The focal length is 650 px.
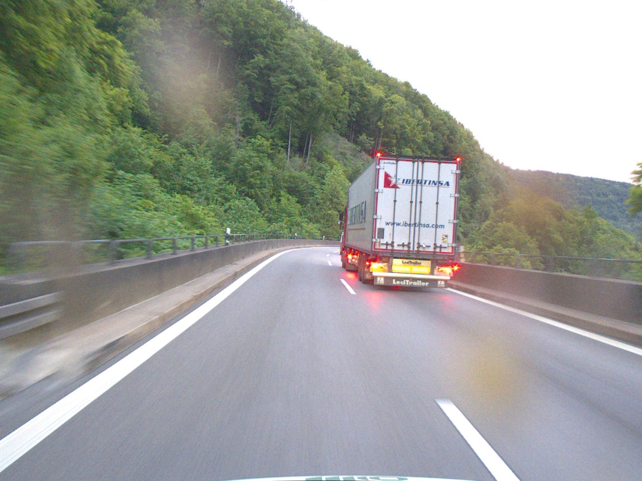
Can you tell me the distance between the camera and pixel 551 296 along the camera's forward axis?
1556 centimetres

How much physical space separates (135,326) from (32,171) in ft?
23.2

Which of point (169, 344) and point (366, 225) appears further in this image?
point (366, 225)

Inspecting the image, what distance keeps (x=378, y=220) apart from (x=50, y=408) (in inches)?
534

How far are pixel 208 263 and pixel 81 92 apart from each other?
16.0m

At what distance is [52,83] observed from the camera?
117 feet

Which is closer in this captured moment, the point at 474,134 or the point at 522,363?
the point at 522,363

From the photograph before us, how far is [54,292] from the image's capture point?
25.5ft

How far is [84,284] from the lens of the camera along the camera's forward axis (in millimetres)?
8695

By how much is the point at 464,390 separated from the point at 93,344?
4.39 m

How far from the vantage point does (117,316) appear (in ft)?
33.8

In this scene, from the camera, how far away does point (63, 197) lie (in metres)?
16.8

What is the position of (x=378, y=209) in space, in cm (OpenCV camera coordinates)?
(163, -85, 1832)

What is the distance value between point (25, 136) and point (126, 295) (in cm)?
652

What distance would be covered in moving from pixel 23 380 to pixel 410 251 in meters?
13.4

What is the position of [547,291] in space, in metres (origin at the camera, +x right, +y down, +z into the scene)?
(5.51, 1.18, 15.77)

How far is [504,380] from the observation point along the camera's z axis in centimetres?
727

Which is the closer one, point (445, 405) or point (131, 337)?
point (445, 405)

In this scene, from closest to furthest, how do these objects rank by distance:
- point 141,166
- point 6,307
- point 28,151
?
point 6,307, point 28,151, point 141,166

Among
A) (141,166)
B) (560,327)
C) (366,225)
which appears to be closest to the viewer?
(560,327)

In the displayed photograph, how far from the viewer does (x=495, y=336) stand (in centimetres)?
1059

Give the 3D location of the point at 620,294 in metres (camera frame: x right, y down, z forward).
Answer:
(5.67, 0.97, 12.27)

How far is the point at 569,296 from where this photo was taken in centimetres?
1460
